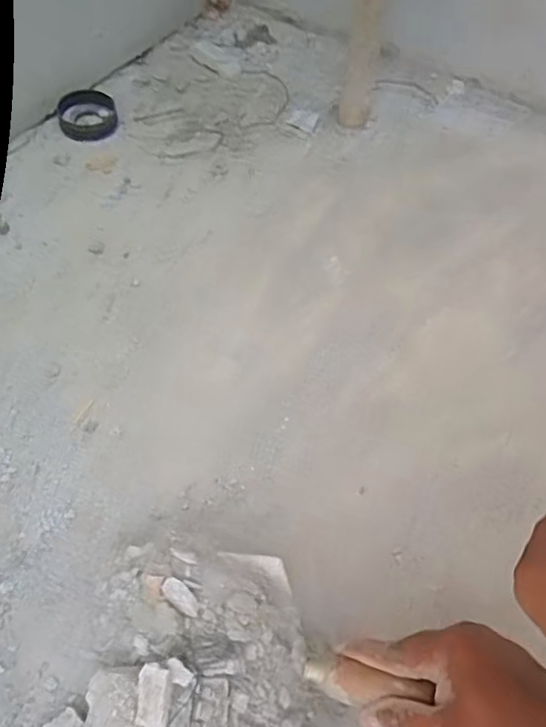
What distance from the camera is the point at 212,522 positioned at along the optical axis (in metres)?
0.542

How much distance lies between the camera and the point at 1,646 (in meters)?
0.470

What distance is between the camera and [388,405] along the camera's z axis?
63.7 cm

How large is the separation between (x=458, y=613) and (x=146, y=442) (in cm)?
32.6

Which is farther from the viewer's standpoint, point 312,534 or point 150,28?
point 150,28

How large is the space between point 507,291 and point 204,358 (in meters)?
0.389

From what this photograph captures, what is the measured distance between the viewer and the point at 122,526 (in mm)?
540

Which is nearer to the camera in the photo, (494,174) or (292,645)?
(292,645)

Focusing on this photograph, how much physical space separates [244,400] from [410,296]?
0.249 meters

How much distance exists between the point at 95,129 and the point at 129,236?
231 millimetres

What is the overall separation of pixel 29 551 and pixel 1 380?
7.79 inches

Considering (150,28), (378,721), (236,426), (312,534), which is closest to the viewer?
(378,721)

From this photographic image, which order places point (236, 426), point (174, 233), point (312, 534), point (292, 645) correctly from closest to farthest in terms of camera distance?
point (292, 645), point (312, 534), point (236, 426), point (174, 233)

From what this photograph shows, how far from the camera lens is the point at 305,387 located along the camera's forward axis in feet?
2.110

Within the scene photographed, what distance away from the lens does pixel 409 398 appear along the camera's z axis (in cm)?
64.4

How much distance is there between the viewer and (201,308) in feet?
2.298

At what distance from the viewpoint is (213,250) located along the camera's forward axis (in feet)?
2.526

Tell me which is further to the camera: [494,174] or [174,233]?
[494,174]

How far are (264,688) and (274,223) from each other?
0.569m

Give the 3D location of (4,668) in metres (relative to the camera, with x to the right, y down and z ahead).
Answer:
(-0.208, 0.236, 0.460)

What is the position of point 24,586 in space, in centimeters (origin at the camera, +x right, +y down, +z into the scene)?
(-20.9, 18.7, 50.1)

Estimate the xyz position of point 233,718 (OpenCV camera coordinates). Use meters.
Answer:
(-0.028, 0.253, 0.421)

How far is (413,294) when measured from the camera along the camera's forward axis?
2.364 ft
